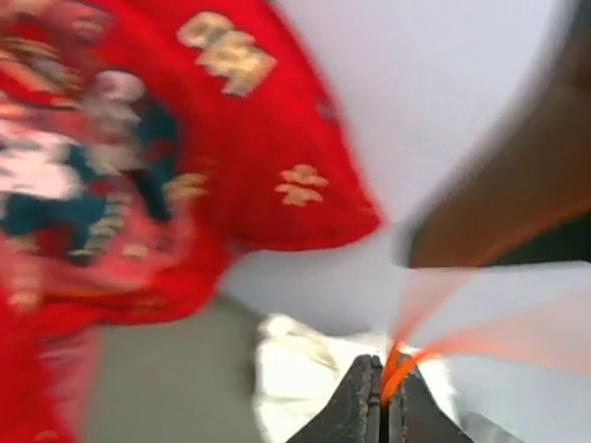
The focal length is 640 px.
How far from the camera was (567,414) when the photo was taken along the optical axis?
0.743 m

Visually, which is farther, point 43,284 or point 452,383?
point 452,383

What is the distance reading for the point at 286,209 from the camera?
0.696 metres

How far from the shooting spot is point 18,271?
21.41 inches

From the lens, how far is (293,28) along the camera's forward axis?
71.7cm

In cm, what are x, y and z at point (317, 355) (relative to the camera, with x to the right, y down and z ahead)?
(2.4, 14.6, 69.1)

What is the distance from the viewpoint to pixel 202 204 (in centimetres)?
71.3

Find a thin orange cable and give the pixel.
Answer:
[504, 333]

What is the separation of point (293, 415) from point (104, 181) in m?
0.290

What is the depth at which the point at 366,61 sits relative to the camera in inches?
27.64

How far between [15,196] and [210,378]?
0.836 ft

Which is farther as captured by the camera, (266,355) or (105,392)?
(266,355)

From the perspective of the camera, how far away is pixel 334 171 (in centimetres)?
69.6

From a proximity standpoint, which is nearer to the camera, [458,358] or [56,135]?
[56,135]

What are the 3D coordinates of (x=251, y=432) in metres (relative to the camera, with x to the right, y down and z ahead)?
(-0.043, 0.207, 0.623)

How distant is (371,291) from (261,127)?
25.2cm

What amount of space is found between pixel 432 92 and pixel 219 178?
241mm

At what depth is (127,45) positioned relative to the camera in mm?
618
